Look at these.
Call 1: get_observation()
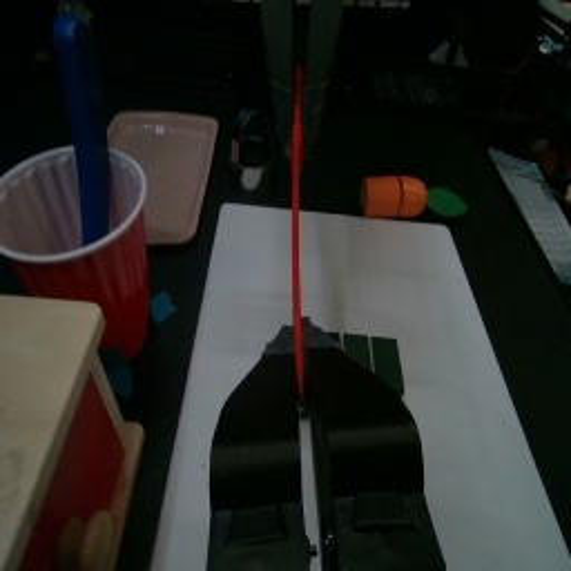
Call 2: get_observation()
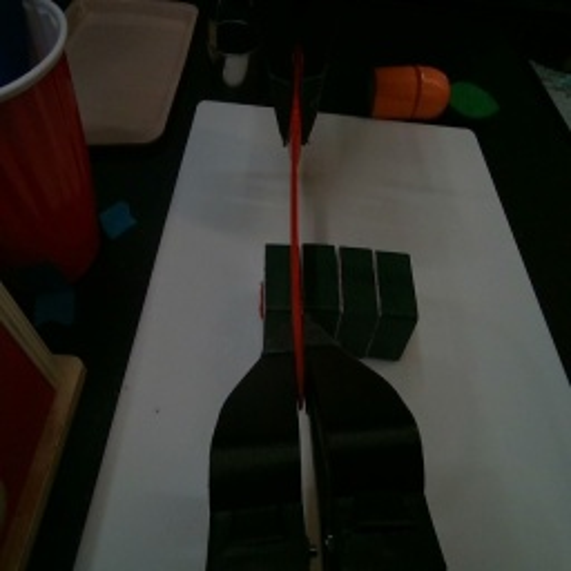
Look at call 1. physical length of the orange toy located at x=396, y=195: 8.0 cm
